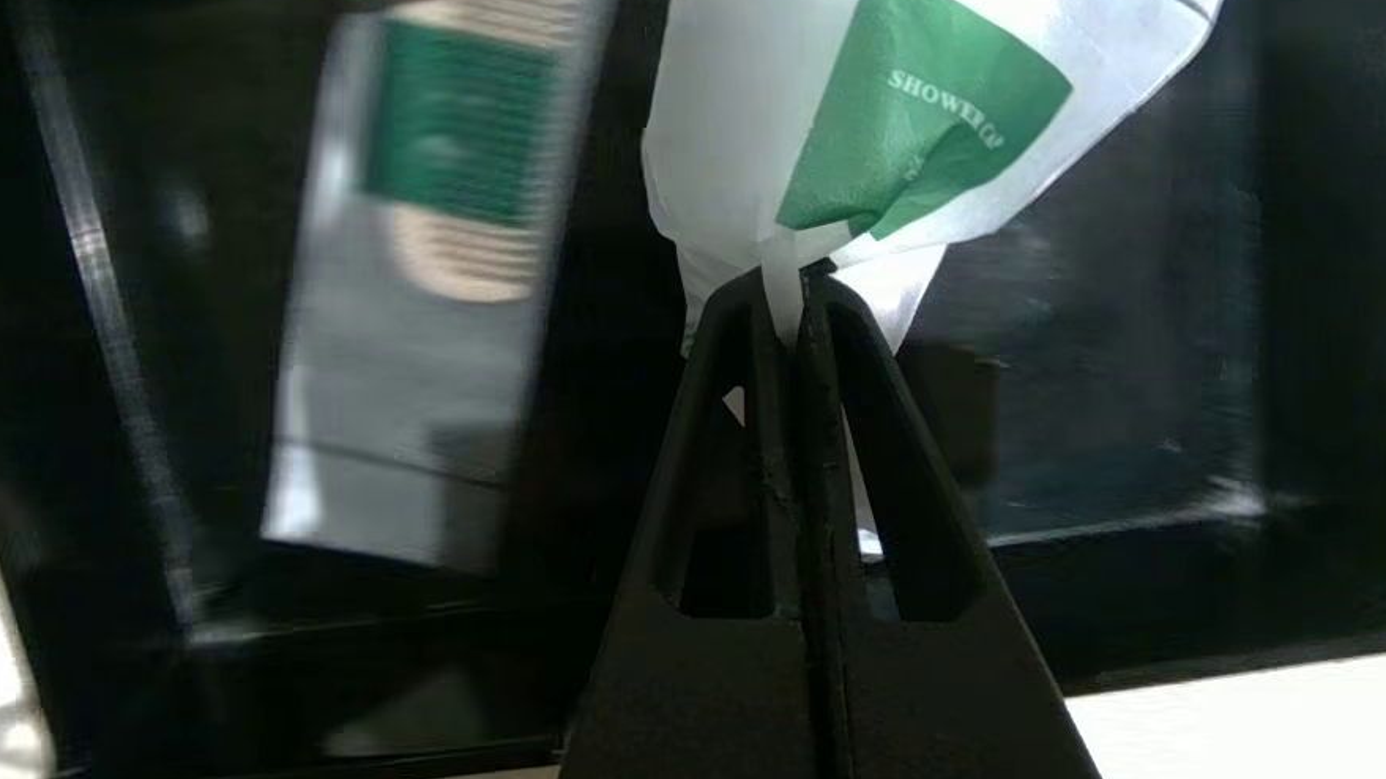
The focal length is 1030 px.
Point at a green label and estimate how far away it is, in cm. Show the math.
Pixel: (945, 95)
Edge pixels: (893, 232), (977, 14)
Size in pixels = sqrt((977 - 893)**2 + (232 - 14)**2) = 234 px
Actual size ~ 2.4 cm
Distance from the camera = focal length * actual size / size in pixels = 1030 * 2.4 / 234 = 10.6 cm
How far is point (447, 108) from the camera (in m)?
0.16
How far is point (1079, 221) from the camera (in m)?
0.17
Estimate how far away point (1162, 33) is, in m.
0.12
